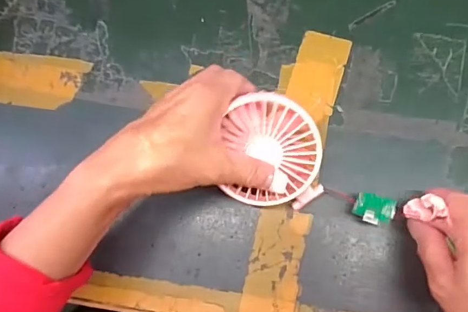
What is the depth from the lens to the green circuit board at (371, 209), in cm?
34.1
